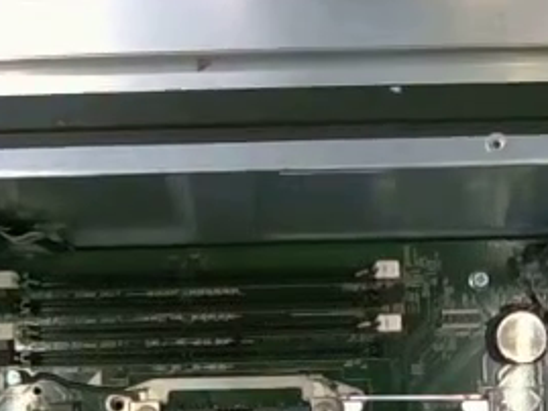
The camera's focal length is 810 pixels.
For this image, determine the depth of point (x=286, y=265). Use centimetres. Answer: The depth is 32.5 cm.
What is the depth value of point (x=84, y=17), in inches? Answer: It's roughly 14.6 in from the lens.
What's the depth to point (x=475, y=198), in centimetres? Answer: Close to 26.5 cm.
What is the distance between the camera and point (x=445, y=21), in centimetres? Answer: It's about 38.0 cm away.
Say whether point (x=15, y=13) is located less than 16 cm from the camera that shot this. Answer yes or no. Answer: no
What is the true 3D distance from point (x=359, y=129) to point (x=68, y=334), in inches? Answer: They're about 7.0 in apart.
